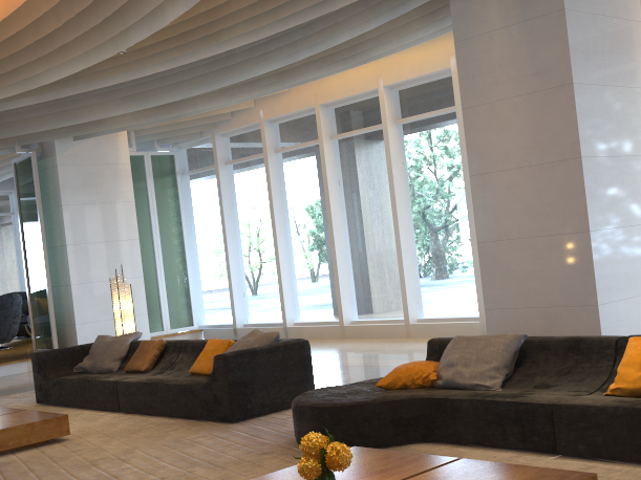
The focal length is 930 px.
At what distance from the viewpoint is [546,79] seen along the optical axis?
7.82 m

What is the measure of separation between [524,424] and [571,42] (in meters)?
3.68

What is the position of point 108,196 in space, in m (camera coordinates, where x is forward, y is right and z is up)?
(15.48, -3.40, 0.70)

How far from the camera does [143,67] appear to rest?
10.6 meters

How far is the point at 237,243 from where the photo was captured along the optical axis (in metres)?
16.1

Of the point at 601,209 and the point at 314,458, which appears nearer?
the point at 314,458

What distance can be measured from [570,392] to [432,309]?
717 cm

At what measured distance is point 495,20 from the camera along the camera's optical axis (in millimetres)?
8188

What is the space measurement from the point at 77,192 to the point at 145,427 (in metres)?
7.77

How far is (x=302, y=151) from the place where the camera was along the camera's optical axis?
1458 centimetres

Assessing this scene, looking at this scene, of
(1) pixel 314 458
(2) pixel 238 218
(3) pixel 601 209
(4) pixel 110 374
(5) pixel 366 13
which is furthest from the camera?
(2) pixel 238 218

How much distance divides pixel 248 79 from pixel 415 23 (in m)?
3.22

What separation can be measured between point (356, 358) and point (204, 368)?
2.90m

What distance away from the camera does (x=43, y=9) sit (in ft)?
29.4

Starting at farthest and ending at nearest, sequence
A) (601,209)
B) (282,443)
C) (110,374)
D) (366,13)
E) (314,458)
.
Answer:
(110,374)
(366,13)
(601,209)
(282,443)
(314,458)

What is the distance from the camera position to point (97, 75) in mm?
11006

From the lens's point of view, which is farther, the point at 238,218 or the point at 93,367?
the point at 238,218

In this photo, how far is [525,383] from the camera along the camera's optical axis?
19.6 feet

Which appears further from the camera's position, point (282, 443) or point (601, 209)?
point (601, 209)

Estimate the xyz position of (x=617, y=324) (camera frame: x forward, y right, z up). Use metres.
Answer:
(7.76, 2.54, -0.72)

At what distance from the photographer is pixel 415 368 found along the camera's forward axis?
644 centimetres

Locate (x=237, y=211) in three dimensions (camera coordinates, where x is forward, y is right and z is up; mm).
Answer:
(16026, -1392, 489)

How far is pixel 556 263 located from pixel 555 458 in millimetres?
2990
